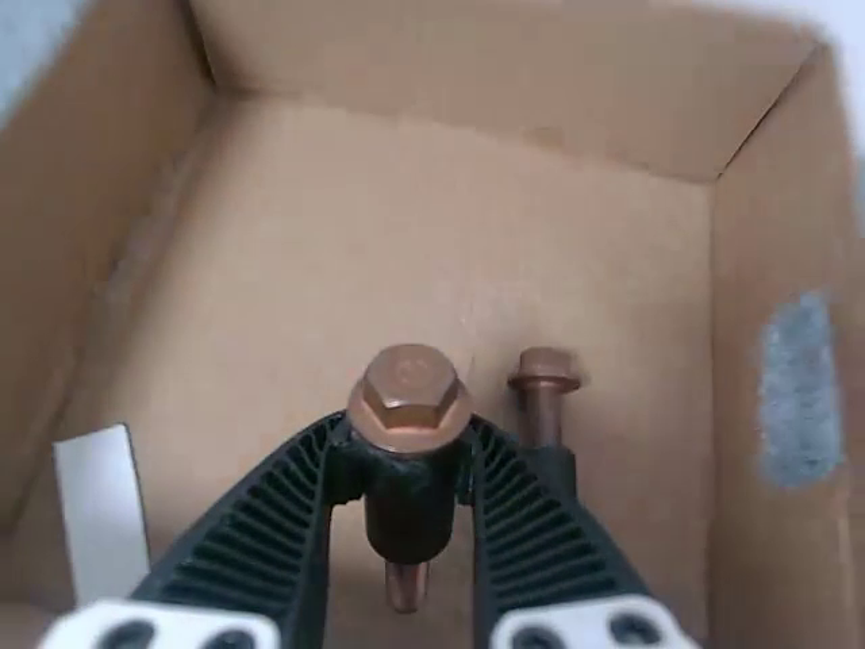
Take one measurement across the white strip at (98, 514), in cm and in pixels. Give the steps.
Real span: about 2.0 cm
Edges: (62, 520), (142, 508)
Span in pixels = sqrt((142 - 62)^2 + (520 - 508)^2) = 81 px
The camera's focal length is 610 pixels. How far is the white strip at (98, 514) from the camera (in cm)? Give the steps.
Distance = focal length * real span / span in pixels = 610 * 2.0 / 81 = 15.1 cm
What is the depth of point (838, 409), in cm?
13.8
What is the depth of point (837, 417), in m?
0.138
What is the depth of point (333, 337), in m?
0.191
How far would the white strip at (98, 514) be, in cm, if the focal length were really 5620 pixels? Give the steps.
Distance = focal length * real span / span in pixels = 5620 * 2.0 / 81 = 138.8 cm
